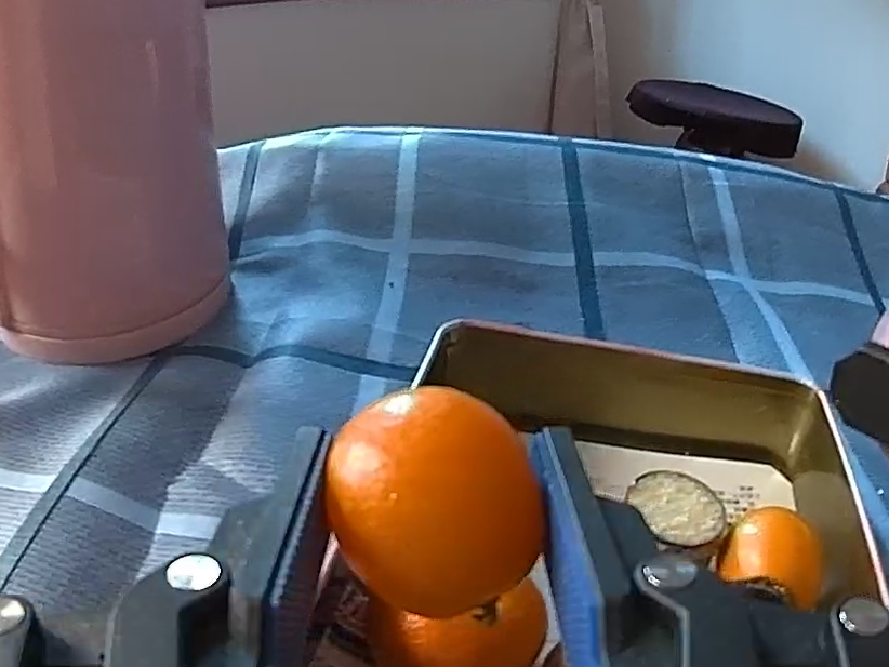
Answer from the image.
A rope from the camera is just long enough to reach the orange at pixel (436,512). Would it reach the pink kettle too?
no
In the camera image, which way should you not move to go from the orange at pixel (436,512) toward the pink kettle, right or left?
right
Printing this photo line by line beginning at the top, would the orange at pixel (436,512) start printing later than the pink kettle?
yes
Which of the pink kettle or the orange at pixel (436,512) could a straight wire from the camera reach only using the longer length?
the pink kettle
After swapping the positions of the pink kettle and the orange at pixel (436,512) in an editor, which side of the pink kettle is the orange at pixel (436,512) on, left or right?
left
